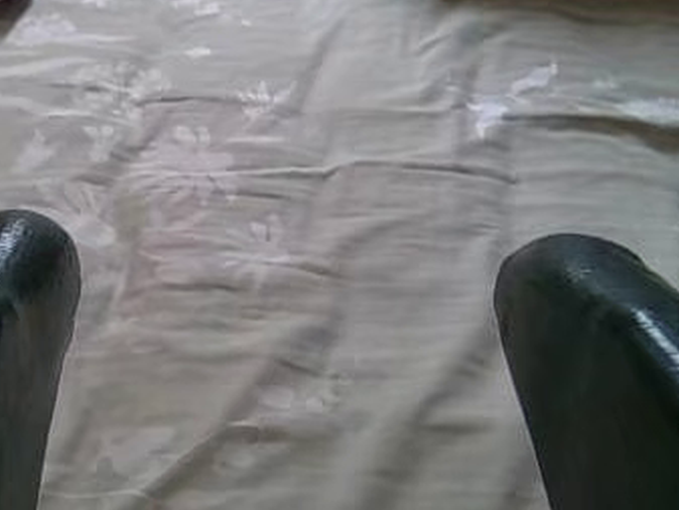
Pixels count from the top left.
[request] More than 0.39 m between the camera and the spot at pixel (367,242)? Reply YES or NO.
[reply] YES
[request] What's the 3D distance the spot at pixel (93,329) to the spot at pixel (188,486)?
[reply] 0.116 m
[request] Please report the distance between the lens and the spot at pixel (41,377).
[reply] 0.088 m
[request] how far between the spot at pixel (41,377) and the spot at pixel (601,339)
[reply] 0.059 m
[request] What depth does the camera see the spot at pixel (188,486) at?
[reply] 0.396 m
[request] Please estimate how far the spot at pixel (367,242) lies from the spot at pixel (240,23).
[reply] 0.305 m
